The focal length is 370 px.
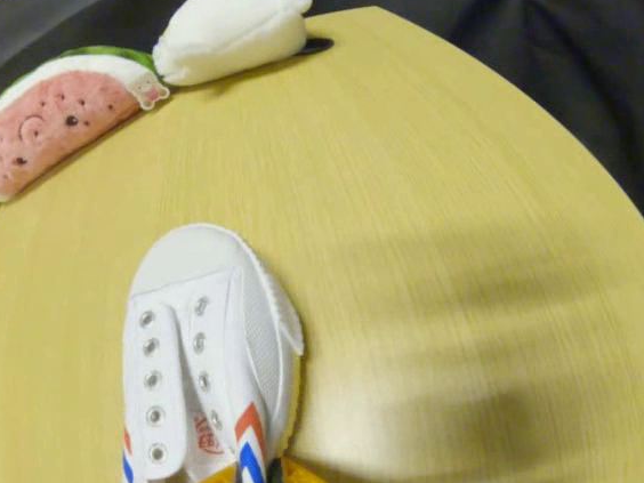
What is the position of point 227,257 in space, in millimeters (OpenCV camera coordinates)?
(-43, 8, 165)

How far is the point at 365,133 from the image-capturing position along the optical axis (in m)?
0.256

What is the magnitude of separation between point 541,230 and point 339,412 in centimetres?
14.9

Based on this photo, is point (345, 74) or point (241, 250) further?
point (345, 74)

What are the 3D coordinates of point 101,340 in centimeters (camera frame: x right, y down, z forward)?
(-15.1, 7.4, 21.1)

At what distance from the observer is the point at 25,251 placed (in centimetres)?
31.3

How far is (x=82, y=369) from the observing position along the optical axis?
0.201 m

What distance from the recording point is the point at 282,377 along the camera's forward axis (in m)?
0.132

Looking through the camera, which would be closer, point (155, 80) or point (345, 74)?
point (345, 74)

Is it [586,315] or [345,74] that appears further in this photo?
[345,74]

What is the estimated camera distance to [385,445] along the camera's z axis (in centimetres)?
13.2

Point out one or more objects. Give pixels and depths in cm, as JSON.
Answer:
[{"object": "pale wood-grain worktop", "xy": [467, 258], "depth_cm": 17.6}]

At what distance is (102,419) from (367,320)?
0.583 feet

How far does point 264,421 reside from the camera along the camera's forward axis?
4.63 inches

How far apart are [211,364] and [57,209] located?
1.115ft

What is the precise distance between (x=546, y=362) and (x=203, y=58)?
0.400m

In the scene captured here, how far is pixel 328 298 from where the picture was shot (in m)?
0.185

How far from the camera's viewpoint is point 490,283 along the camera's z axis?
16.5 cm
